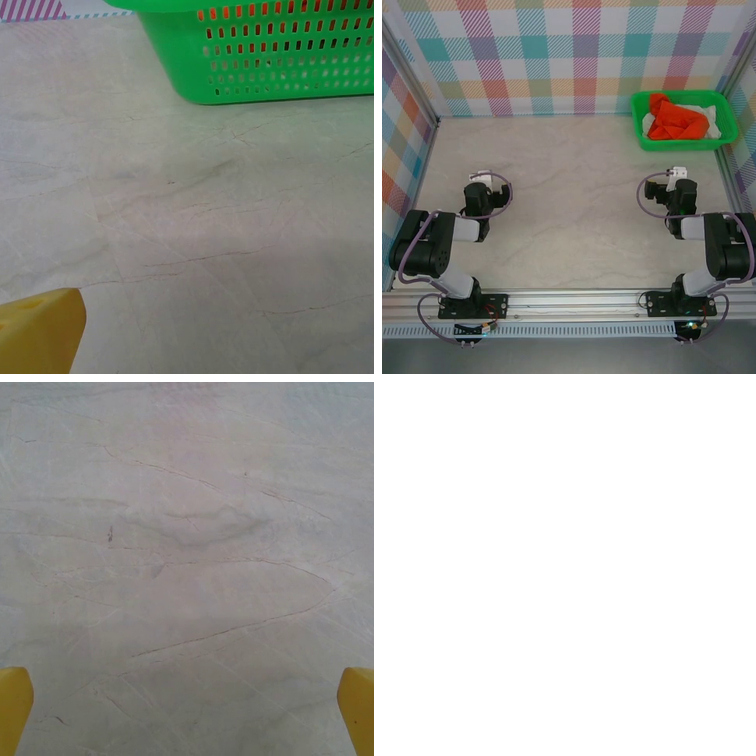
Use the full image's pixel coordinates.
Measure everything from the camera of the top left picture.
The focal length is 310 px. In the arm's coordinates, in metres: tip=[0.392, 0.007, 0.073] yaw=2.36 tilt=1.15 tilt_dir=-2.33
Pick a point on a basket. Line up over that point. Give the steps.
Basket: pixel (313, 55)
Where the gripper would land: (240, 348)
Error right in the image: about 0.052 m
Error up in the image: about 0.161 m
Image right, in the arm's axes = (cos(yaw), sin(yaw)) = (cos(2.36), sin(2.36)) = (-0.710, 0.704)
Image up, in the arm's axes = (-sin(yaw), cos(yaw)) = (-0.704, -0.710)
Move = error right * image right + error up * image up = 0.052 * (-0.710, 0.704) + 0.161 * (-0.704, -0.710) = (-0.150, -0.078) m
Goal = tip + move = (0.392, 0.007) + (-0.150, -0.078) = (0.242, -0.071) m
Distance to move = sqrt((-0.150)^2 + (-0.078)^2) = 0.169 m
Lined up before moving (within 0.02 m)? 0.169 >= 0.02, so no
